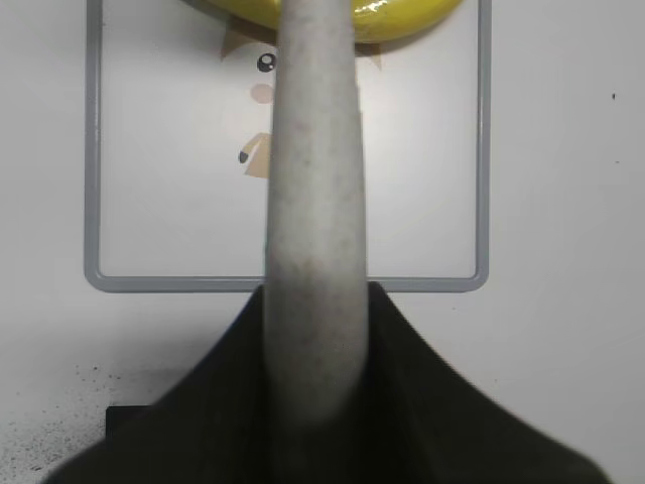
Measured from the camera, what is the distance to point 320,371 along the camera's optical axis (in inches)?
3.22

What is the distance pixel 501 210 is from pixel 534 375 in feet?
0.321

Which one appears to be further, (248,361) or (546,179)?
(546,179)

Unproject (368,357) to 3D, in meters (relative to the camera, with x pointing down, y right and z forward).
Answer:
(0.026, 0.008, 0.094)

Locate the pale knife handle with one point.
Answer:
(314, 222)

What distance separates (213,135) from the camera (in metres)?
0.271

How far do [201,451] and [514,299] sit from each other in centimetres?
26.1

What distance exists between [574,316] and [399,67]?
0.177m

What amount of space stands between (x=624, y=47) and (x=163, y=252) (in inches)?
11.45

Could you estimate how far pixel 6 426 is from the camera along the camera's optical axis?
265 mm

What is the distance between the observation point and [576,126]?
292 millimetres

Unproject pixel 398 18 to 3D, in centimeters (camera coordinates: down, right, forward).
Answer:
(-10.3, 3.7, 25.1)

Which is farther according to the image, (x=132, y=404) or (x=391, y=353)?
(x=132, y=404)

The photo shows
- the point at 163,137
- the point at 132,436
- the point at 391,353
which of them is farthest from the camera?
the point at 163,137

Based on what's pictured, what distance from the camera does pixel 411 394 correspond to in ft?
0.245

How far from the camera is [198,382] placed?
7.8 cm

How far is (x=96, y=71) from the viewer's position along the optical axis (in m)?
0.268

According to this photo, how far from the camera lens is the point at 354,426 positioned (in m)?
0.084
